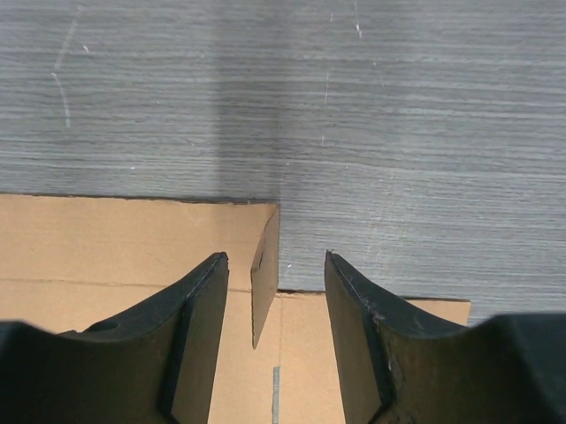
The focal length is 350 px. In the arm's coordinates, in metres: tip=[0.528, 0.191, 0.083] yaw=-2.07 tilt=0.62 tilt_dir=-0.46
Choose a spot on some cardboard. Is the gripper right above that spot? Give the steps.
Cardboard: pixel (81, 258)
Spot straight below the gripper: (278, 220)
Gap right in the image ≈ -0.127 m
Gap up in the image ≈ -0.028 m
Image right, in the arm's axes = (cos(yaw), sin(yaw)) = (cos(-2.07), sin(-2.07)) = (-0.479, -0.878)
Image up, in the arm's axes = (-sin(yaw), cos(yaw)) = (0.878, -0.479)
Move = gap right × image right + gap up × image up = -0.127 × (-0.479, -0.878) + (-0.028) × (0.878, -0.479) = (0.036, 0.125) m
Goal = tip + move = (0.528, 0.191) + (0.036, 0.125) = (0.564, 0.316) m
Length of the move = √(0.036² + 0.125²) = 0.130 m
Lined up (within 0.02 m)? 0.130 ≥ 0.02, so no
